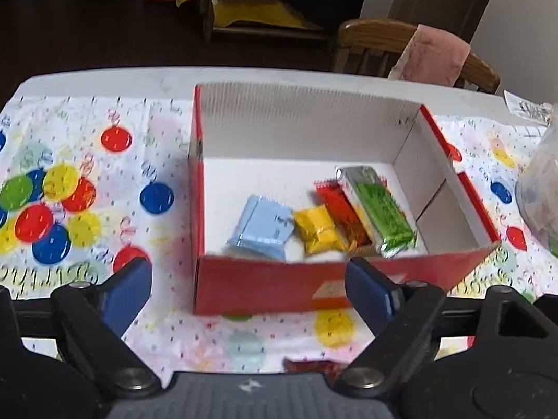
Passing an item from the spot of the light blue packet at (263,231) to the spot of the green packet at (384,223), which image direction does it move: right or left? Right
After turning the image 90 degrees counterclockwise, is the light blue packet at (263,231) below or above the green packet at (384,223)? Below
